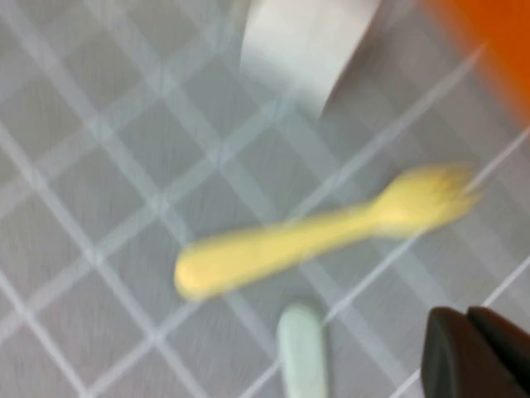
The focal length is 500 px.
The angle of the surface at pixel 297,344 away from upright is 87°.
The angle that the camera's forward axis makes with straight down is 13°.
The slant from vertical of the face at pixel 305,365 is 41°.
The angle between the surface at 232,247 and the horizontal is 3°.
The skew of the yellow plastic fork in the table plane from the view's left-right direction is 20°.
